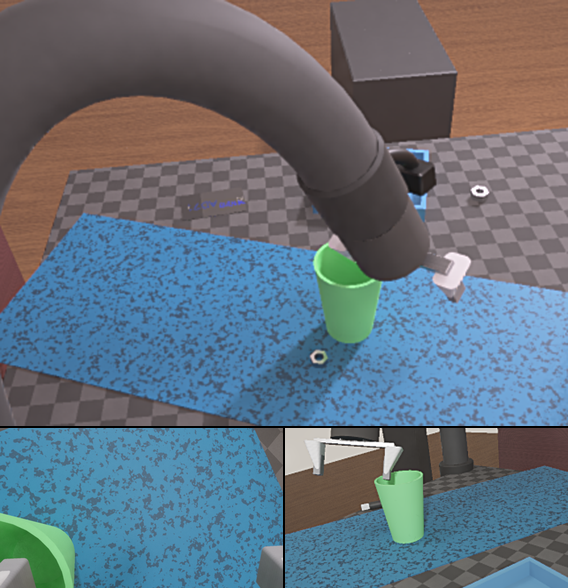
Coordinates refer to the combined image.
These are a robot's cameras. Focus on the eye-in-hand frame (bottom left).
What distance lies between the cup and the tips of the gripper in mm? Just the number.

123

